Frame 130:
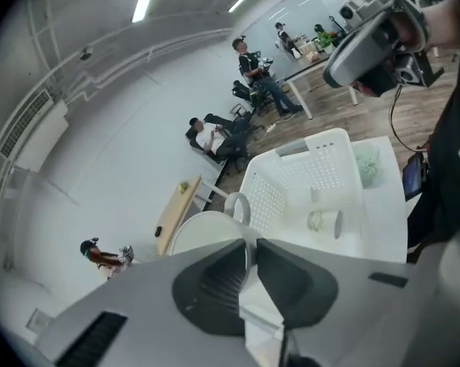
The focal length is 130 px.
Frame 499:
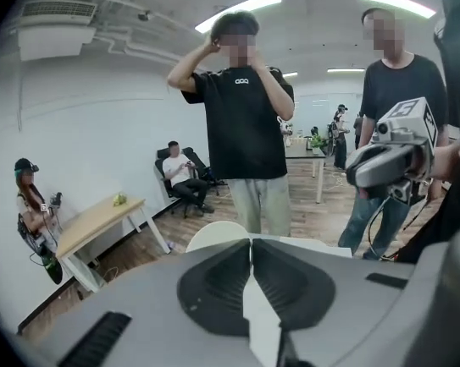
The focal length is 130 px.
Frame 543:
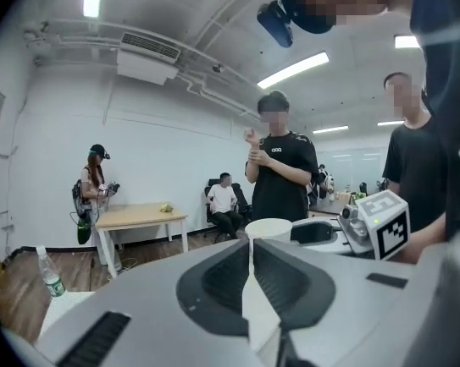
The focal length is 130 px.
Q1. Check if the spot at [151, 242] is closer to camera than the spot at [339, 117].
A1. Yep.

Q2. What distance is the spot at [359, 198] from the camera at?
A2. It's roughly 1.21 metres from the lens.

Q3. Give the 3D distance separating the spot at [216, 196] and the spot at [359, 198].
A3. Around 2.28 metres.

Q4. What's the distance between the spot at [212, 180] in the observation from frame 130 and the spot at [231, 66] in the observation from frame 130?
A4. It comes to 3.68 metres.

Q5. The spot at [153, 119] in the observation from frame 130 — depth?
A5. 2.04 metres from the camera.

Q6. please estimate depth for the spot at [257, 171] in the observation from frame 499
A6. The camera is 0.64 metres from the spot at [257, 171] in the observation from frame 499.

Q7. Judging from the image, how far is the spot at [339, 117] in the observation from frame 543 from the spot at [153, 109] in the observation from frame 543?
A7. Roughly 5.86 metres in a straight line.

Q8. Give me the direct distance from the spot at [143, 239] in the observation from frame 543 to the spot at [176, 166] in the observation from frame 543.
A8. The distance is about 1.41 metres.

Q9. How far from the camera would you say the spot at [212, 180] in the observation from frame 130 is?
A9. Somewhere near 2.68 metres.

